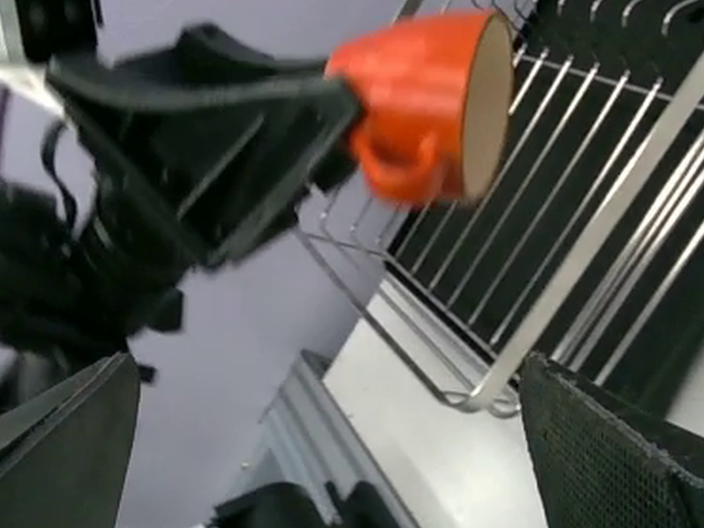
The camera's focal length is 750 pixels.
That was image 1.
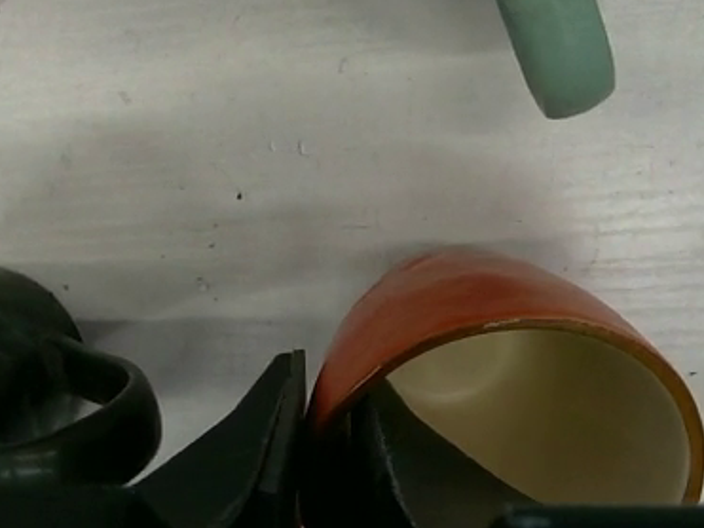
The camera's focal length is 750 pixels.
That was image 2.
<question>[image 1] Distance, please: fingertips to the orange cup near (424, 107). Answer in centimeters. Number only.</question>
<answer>10.9</answer>
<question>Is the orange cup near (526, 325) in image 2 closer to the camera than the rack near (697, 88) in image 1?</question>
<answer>yes</answer>
